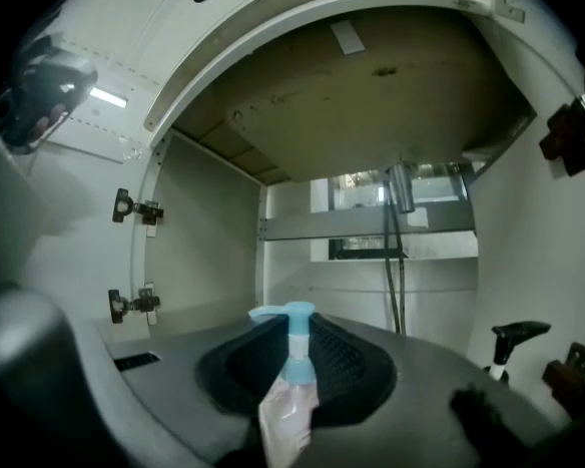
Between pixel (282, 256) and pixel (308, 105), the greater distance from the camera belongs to pixel (282, 256).
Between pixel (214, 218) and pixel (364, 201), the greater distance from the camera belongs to pixel (364, 201).
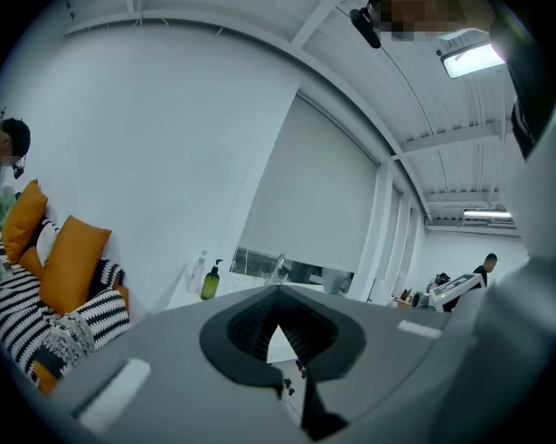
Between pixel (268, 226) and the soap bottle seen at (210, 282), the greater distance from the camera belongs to pixel (268, 226).
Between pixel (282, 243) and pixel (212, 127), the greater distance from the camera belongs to pixel (282, 243).
